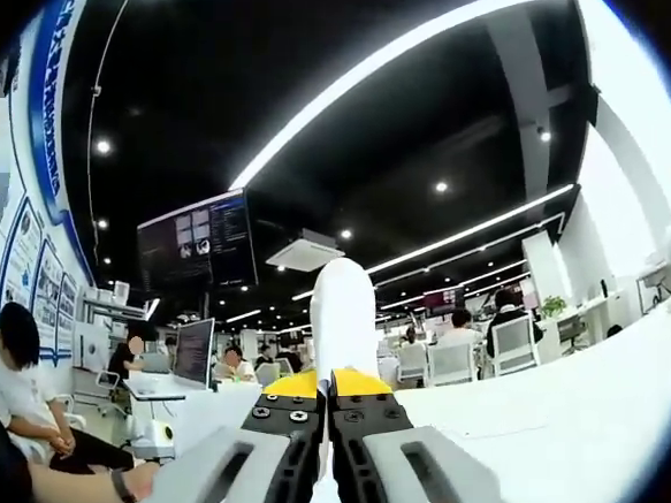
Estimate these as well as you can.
how far behind the spot at 445,291, depth-wise, is the spot at 273,309? (in m)
It's 2.5 meters farther away.

the spot at 207,343 vs the spot at 419,147, which is further away
The spot at 419,147 is the more distant one.

delta depth the spot at 500,374 vs the spot at 414,394? (in m)
Approximately 0.8 meters.

Say how far the spot at 203,343 is from the spot at 273,309. (in m)
About 5.0 meters apart.

How far apart, point to point, are the spot at 207,343 and the spot at 500,374? (in m)
Roughly 2.5 meters in a straight line.

